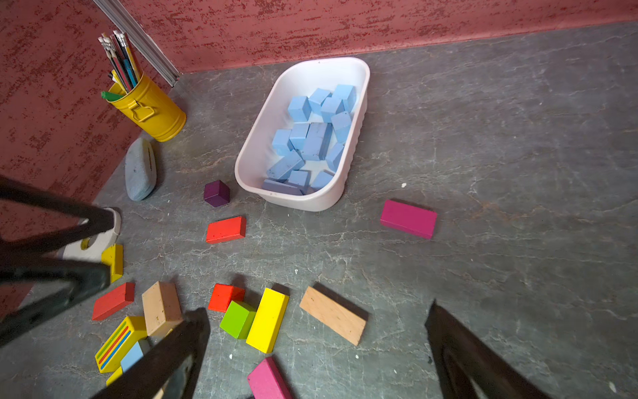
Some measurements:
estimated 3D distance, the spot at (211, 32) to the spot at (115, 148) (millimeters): 392
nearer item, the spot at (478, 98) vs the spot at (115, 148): spot at (478, 98)
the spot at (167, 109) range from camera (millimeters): 502
